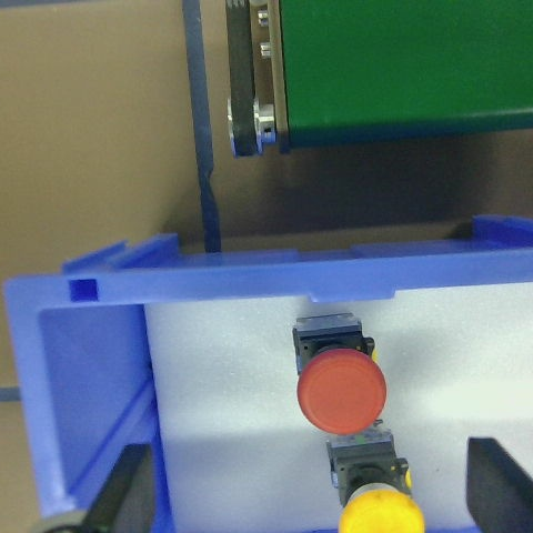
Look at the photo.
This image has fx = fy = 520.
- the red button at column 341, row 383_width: 4 cm
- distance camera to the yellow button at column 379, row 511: 23 cm
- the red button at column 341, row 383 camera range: 23 cm
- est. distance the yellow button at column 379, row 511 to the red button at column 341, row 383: 6 cm
